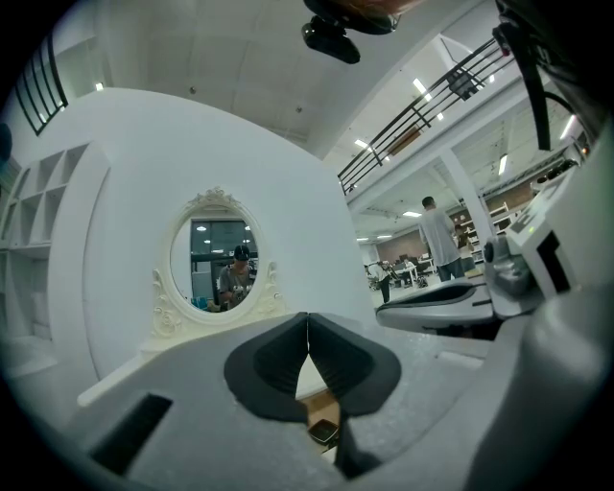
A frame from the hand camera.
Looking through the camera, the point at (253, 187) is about 82.0 cm away.
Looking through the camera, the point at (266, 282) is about 68.6 cm away.
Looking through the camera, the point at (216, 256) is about 65.1 cm away.
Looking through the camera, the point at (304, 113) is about 332.1 cm away.
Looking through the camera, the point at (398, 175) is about 237.1 cm away.
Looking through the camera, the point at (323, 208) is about 104.8 cm away.
